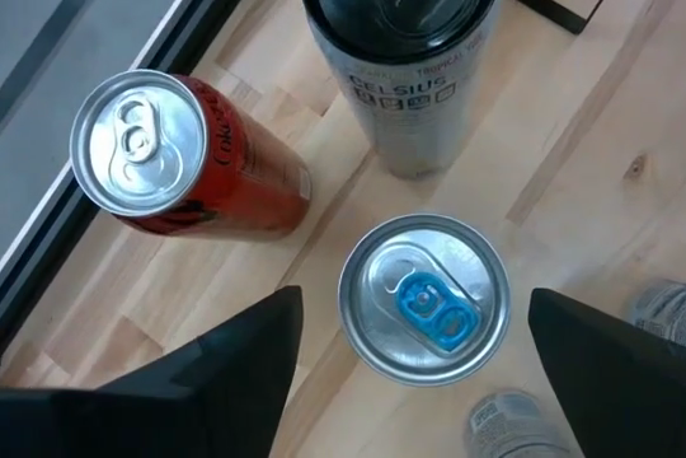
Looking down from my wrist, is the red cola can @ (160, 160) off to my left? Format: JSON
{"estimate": true}
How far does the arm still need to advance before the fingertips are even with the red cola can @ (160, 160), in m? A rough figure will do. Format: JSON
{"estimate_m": 0.05}
